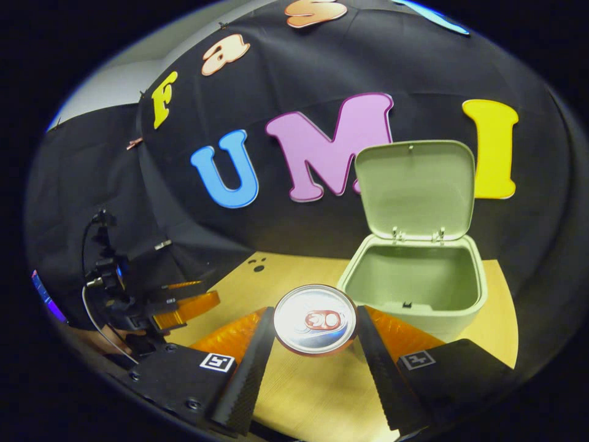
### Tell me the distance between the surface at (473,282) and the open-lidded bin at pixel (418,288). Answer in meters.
0.215 meters.

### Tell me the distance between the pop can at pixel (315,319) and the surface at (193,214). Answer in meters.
0.882 meters.

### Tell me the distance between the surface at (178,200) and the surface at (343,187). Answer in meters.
0.723 meters.

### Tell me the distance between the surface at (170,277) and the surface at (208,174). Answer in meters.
0.623 meters.

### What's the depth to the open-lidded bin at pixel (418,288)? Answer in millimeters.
350 millimeters.

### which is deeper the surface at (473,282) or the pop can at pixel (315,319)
The surface at (473,282).

